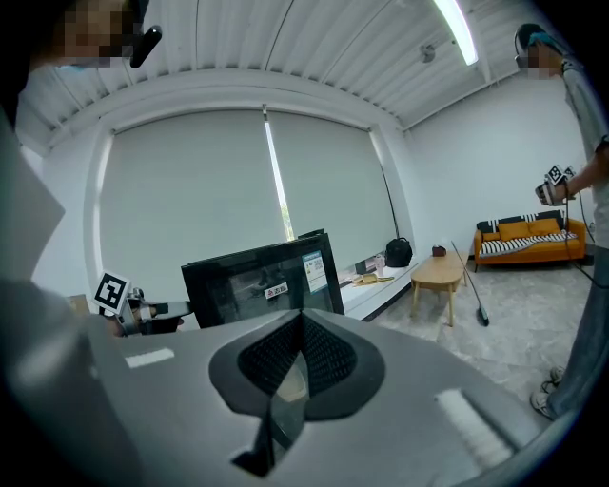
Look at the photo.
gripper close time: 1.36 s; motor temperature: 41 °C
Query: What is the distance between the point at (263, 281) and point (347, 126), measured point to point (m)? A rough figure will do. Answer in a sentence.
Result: The actual distance between the point at (263, 281) and point (347, 126) is close to 2.5m.
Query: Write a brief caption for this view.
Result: Gripper's view of a bright room
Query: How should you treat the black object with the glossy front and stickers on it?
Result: Move it gently and avoid knocking or pressing hard on its glossy front.
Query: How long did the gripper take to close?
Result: 1.36 s
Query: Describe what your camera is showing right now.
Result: A fisheye view of a bright room with large grey blinds, a wooden table, an orange sofa and a black glass-fronted object just beyond the gripper, with people standing on both sides.
